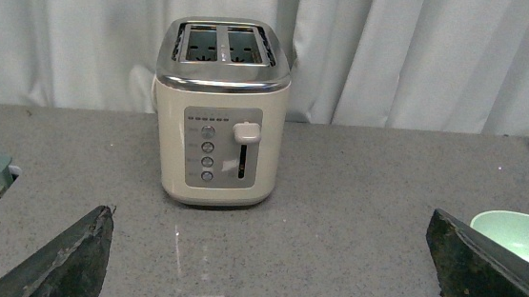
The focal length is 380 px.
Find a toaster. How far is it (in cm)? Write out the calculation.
Position in the image: (222, 83)
Endpoints: (157, 111), (285, 111)
Apparent span = 285 - 157 = 128 px
Actual span: about 14.2 cm
Distance from the camera = focal length * actual span / apparent span = 380 * 14.2 / 128 = 42.2 cm
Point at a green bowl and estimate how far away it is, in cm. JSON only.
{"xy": [512, 229], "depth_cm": 43.9}
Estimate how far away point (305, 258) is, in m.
0.435
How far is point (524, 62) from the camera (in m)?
0.643
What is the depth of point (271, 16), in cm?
60.3
